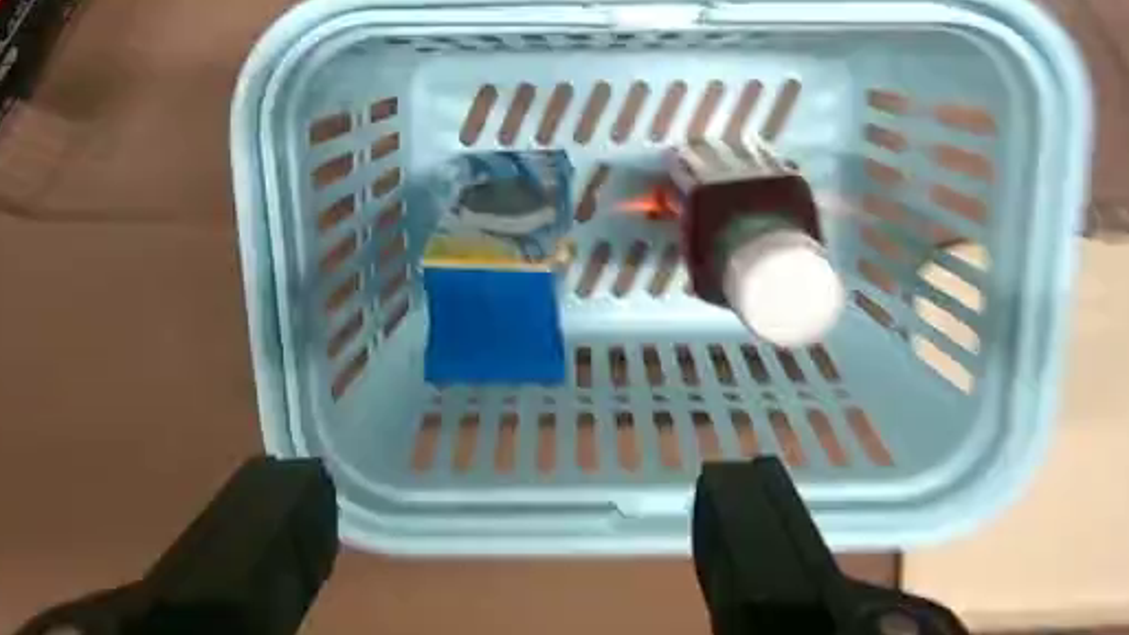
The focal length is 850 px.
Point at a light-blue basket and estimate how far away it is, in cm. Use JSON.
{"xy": [928, 102], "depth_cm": 39.7}
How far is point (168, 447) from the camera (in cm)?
54.1
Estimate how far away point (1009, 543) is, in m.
0.552
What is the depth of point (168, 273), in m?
0.516
